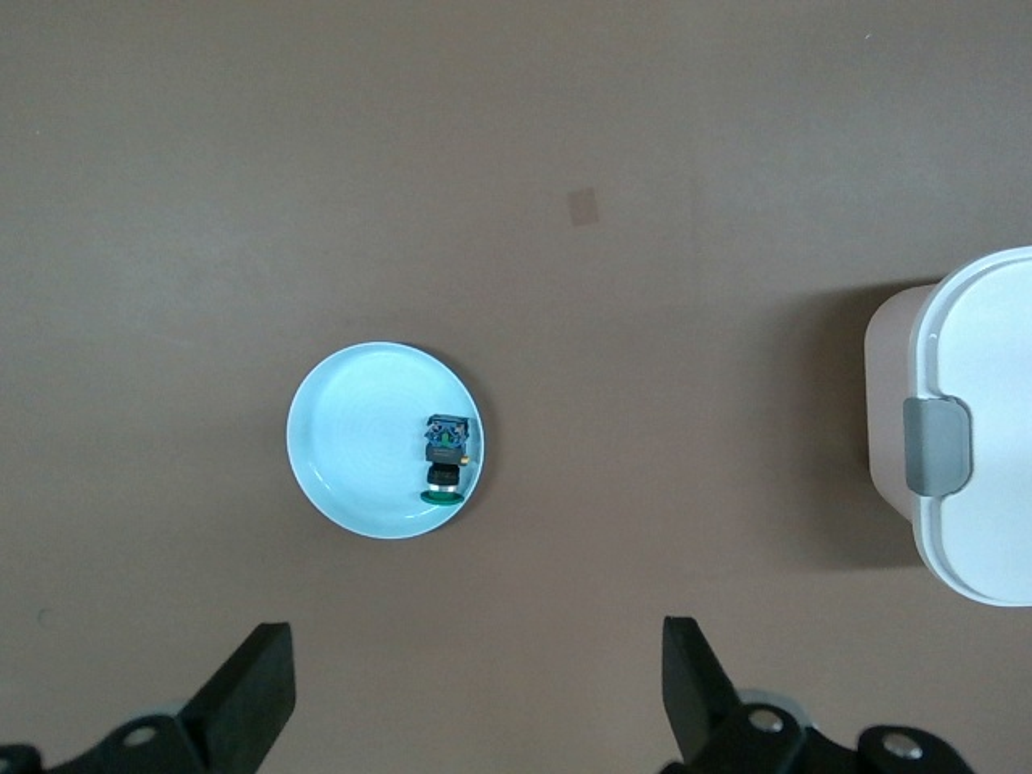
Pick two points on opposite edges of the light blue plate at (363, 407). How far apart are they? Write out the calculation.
True size ≈ 18.2 cm
Edge pixels: (385, 344), (385, 537)
Apparent size = 537 - 344 = 193 px
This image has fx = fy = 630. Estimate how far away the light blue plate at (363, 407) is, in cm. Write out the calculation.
Depth = focal length · true size / apparent size = 630 · 18.2 / 193 = 59.4 cm
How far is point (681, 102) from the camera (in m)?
0.53
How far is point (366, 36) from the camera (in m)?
0.54
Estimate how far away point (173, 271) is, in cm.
58.6
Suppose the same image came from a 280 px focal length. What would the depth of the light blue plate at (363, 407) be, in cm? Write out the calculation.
Depth = focal length · true size / apparent size = 280 · 18.2 / 193 = 26.4 cm
